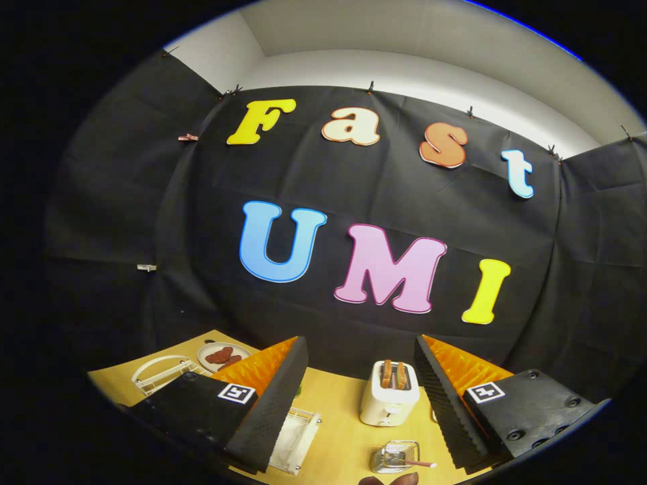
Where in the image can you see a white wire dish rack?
(161,373)

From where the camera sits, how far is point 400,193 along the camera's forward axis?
28.26 inches

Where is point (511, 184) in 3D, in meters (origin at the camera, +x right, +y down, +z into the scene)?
(0.750, -0.295, 0.634)

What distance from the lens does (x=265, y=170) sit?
2.661 feet

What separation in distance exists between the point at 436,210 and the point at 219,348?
959mm

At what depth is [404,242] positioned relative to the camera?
2.321 ft

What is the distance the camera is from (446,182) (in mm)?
692

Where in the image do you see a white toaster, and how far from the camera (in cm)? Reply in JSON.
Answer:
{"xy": [388, 403], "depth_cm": 34.7}

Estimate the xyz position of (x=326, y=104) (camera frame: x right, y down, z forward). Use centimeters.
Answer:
(-2.4, -69.7, 79.2)

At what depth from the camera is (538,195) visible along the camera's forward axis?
601mm

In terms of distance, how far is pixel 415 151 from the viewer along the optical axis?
71.7 cm

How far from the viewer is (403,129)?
0.73m

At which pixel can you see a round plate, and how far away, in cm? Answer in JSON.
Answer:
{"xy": [206, 351], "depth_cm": 59.5}

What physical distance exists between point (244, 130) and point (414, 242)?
0.92 m

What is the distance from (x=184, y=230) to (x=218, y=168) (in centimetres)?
34.9

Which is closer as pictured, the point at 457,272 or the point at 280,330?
the point at 457,272

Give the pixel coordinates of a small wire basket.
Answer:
(395, 456)

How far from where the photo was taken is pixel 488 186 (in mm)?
658

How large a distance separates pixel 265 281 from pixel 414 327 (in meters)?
0.57

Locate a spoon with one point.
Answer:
[423, 463]

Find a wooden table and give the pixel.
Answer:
(340, 430)

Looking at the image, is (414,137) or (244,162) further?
(244,162)
